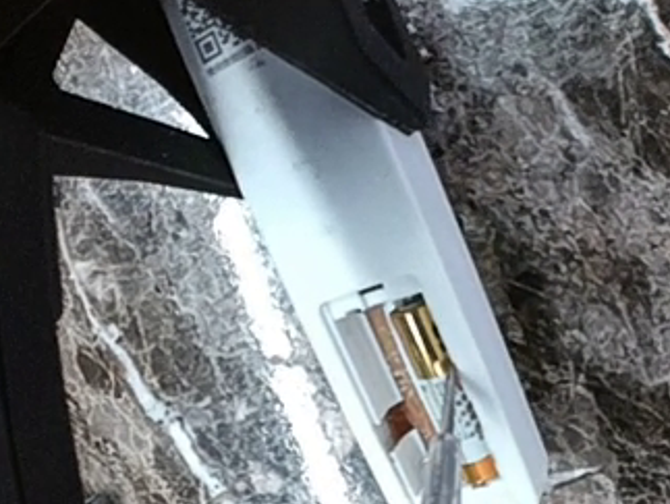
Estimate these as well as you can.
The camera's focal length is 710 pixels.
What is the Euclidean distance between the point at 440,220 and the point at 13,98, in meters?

As the crow flies, the point at 440,220 to the point at 13,98 is 0.085 meters.

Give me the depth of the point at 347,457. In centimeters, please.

From the lens, the point at 347,457 is about 18.0 centimeters away.

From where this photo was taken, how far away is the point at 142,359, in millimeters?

Measured from the camera, the point at 142,359 is 197 millimeters away.

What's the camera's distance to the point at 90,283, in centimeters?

In this image, the depth of the point at 90,283 is roughly 20.2 centimeters.

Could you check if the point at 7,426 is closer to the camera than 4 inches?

Yes.

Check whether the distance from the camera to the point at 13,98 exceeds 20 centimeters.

No.

